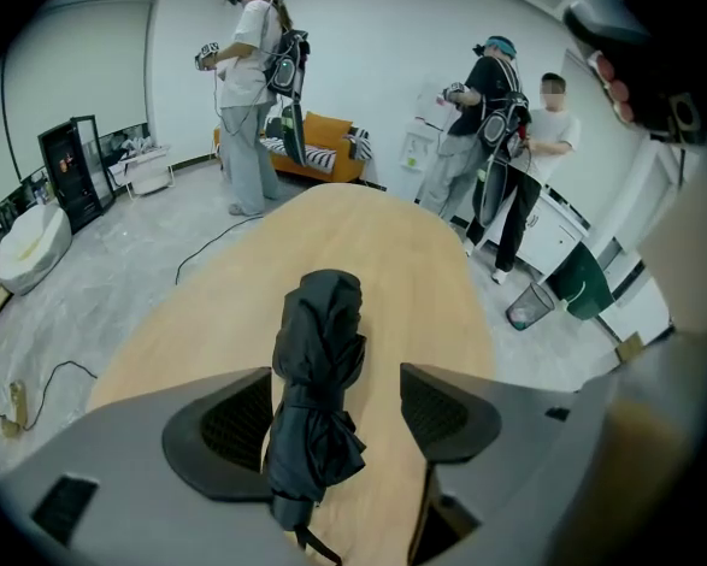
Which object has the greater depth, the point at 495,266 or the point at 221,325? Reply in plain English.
Of the pair the point at 495,266 and the point at 221,325, the one farther out is the point at 495,266.
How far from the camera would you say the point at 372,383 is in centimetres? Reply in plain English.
In camera coordinates, the point at 372,383 has a depth of 17.4 cm.
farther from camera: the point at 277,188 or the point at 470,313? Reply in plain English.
Between the point at 470,313 and the point at 277,188, the one that lies farther from the camera is the point at 277,188.
